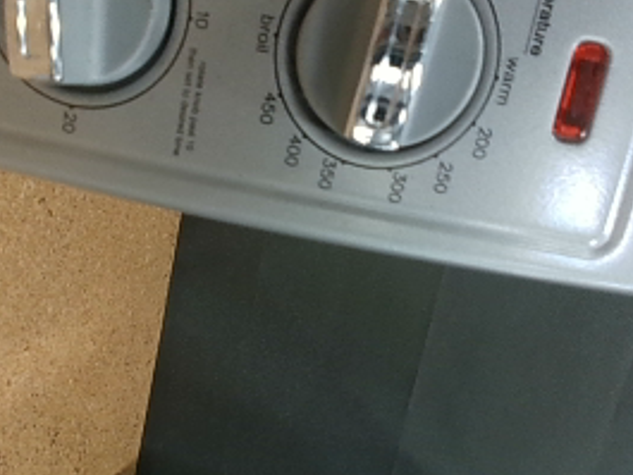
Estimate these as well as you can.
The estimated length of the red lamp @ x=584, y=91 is 2.0 centimeters.
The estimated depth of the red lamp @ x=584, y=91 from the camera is 14.4 centimeters.
